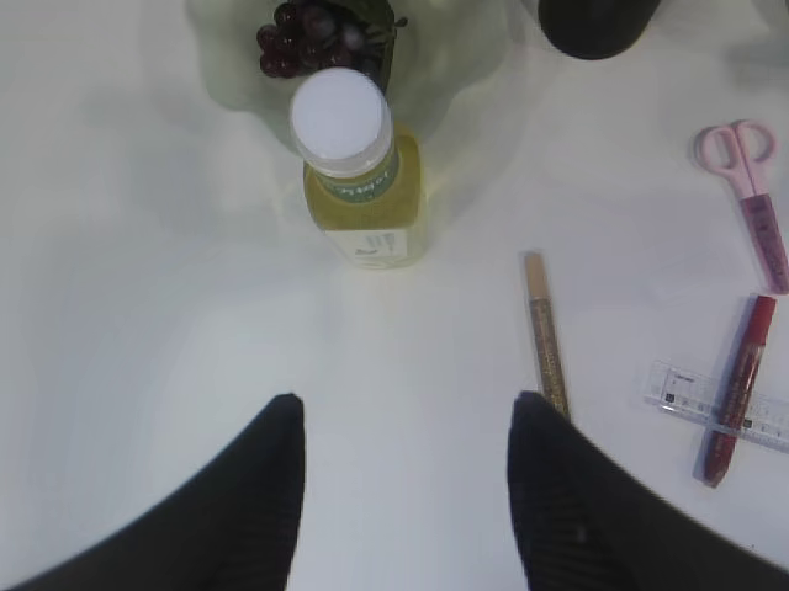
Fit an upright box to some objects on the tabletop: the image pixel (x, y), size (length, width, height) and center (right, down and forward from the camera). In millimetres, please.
- bottle with white cap: [363, 177]; [57, 53, 201]; [-13, -52, 335] mm

